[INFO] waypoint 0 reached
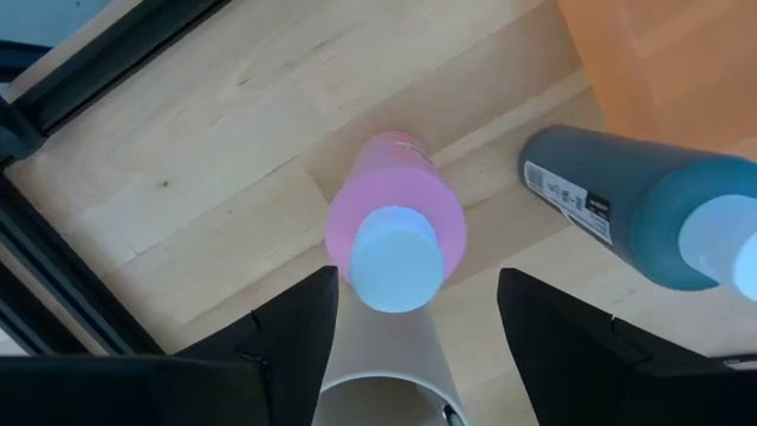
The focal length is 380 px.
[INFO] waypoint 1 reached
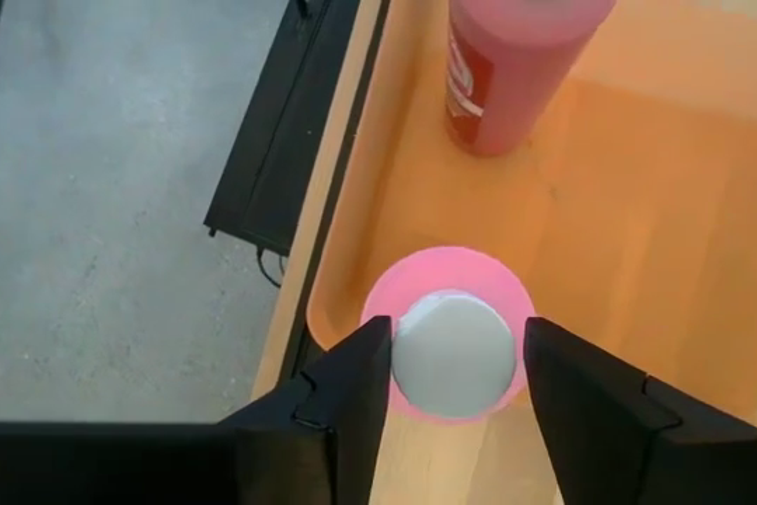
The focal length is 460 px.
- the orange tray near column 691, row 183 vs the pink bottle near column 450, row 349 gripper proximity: The pink bottle.
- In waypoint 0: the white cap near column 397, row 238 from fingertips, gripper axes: 0.6 centimetres to the left, 1.5 centimetres up, 0.2 centimetres back.
